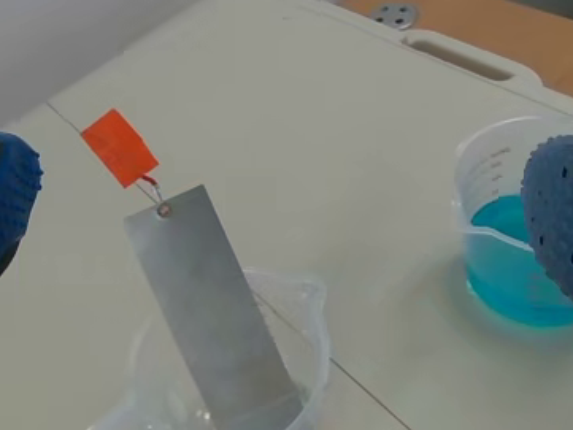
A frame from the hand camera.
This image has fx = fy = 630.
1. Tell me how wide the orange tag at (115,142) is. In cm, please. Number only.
2.0
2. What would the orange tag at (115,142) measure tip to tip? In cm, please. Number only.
3.2
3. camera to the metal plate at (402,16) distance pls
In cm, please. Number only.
96.2
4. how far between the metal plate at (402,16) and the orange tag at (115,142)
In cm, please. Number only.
77.2
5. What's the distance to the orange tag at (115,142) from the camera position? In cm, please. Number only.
28.8
